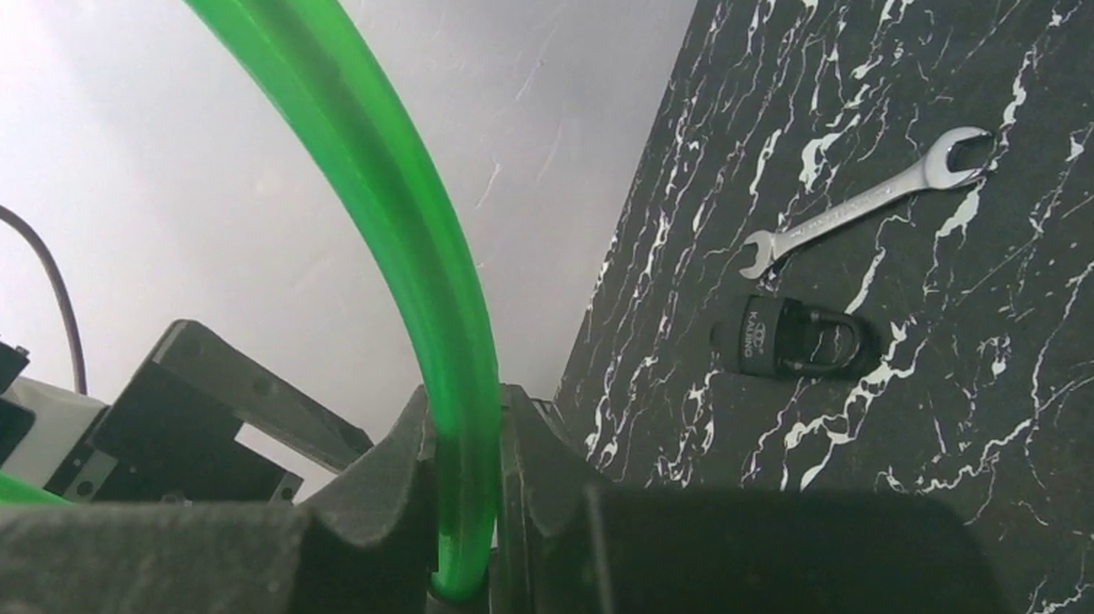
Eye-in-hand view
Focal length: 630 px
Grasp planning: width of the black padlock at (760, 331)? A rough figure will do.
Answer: Approximately 0.05 metres
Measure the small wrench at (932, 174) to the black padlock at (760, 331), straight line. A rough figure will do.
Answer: Approximately 0.13 metres
